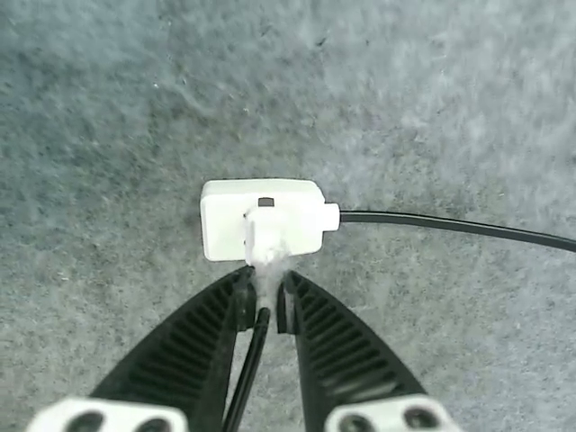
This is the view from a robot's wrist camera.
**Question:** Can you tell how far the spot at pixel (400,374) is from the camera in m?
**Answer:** 0.088 m

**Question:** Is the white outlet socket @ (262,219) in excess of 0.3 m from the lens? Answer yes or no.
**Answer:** no

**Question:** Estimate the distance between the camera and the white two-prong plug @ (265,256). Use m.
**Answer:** 0.141 m

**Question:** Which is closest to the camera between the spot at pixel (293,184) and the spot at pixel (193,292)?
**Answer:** the spot at pixel (293,184)

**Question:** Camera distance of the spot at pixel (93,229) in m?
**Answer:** 0.180 m

